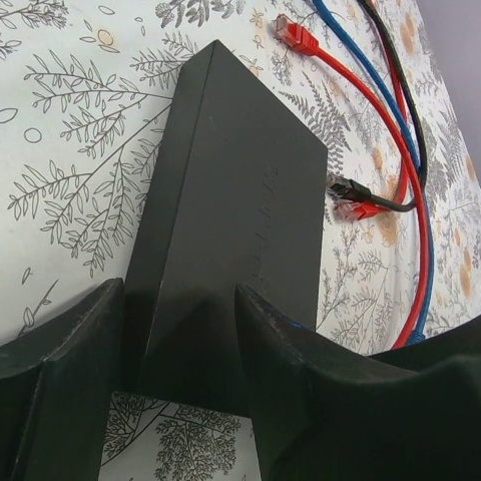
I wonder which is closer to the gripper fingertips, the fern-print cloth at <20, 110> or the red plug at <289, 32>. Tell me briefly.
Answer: closer: the fern-print cloth
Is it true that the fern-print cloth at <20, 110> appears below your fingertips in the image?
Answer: no
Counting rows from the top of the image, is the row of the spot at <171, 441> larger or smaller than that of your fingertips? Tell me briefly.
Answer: The row number is larger for the spot at <171, 441>.
